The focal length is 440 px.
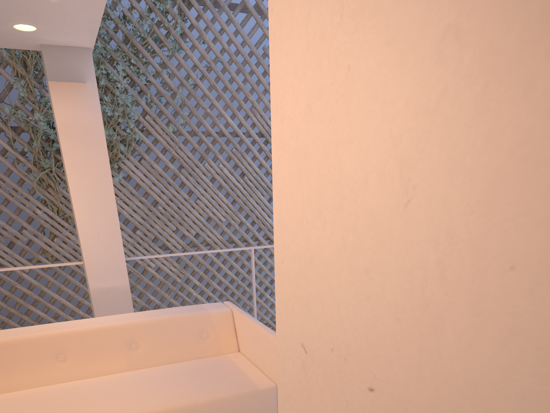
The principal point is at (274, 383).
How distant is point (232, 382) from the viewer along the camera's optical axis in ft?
4.38

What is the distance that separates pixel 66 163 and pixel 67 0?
539 mm

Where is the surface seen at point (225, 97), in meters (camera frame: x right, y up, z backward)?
(-0.35, 2.06, -3.18)

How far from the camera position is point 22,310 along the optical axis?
4289 millimetres

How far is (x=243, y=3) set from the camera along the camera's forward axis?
3.07 m

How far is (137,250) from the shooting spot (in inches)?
127

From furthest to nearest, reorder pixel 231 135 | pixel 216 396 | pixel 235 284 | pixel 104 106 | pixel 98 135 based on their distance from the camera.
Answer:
pixel 235 284
pixel 231 135
pixel 104 106
pixel 98 135
pixel 216 396

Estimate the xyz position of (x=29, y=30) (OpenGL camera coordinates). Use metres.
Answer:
(-0.69, 1.00, -1.25)

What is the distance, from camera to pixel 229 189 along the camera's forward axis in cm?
342

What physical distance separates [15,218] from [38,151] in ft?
1.42

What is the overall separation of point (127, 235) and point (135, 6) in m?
1.35

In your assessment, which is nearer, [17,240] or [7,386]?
[7,386]

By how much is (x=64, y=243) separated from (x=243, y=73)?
177cm

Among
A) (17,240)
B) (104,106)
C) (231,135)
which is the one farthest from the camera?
(231,135)

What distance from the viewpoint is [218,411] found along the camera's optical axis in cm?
128

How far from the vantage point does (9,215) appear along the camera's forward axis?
9.10 feet

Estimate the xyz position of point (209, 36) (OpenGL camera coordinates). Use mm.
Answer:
(-607, 3210, -4080)

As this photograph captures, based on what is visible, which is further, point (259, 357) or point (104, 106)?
point (104, 106)

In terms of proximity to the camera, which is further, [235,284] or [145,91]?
[235,284]

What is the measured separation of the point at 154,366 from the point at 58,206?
2.05 m

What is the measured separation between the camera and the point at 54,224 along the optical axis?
2.91 meters

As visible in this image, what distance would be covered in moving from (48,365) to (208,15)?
4.23 m

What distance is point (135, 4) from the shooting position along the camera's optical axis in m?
2.63
